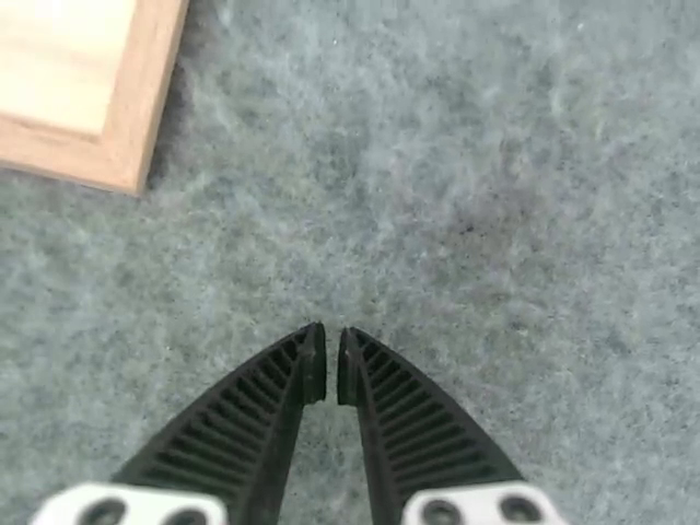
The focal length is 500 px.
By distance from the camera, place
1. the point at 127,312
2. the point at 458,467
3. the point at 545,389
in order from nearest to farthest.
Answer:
the point at 458,467
the point at 127,312
the point at 545,389

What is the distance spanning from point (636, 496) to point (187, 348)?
149 millimetres

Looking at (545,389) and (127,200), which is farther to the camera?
(545,389)

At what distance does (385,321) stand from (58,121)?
100mm

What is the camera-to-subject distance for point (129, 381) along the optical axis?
0.130 metres

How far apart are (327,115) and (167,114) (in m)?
0.044

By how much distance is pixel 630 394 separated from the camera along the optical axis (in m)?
0.163

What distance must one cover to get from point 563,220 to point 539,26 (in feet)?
0.206

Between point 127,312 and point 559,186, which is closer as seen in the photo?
point 127,312

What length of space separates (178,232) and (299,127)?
4.5cm

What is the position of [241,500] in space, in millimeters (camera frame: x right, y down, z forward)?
(-16, 37, 77)

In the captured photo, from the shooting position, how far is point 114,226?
130 millimetres

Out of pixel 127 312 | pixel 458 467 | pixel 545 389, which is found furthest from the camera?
pixel 545 389

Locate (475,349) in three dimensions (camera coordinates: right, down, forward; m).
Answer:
(0.040, 0.028, 0.152)

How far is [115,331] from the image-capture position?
12.9 cm

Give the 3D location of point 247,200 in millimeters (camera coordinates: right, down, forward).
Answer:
(-27, -15, 138)

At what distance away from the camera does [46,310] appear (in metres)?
0.126

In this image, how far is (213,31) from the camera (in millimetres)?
139

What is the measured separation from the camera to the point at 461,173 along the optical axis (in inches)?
6.00

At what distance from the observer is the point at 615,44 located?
16.7 centimetres

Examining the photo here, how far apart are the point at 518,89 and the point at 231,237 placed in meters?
0.101

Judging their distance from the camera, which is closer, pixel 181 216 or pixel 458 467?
pixel 458 467

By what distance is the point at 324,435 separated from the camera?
5.45 inches
